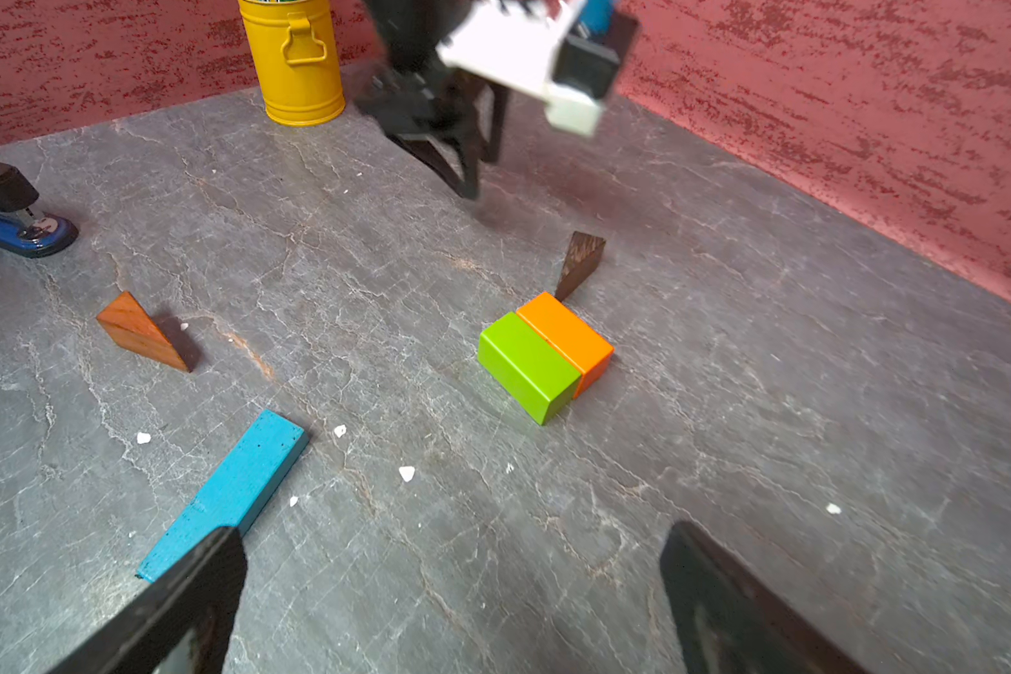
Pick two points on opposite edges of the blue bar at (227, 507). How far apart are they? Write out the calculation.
Real size ≈ 3.3 cm
Edges: (201, 487), (250, 526)
Size in the image = √((250 - 201)² + (526 - 487)²) = 63 px
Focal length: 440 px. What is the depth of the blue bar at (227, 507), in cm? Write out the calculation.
Depth = focal length × real size / size in the image = 440 × 3.3 / 63 = 23.0 cm
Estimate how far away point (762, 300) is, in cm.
34.4
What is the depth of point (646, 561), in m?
0.23
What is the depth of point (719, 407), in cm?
28.3
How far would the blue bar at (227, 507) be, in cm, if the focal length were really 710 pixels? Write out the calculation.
Depth = focal length × real size / size in the image = 710 × 3.3 / 63 = 37.2 cm
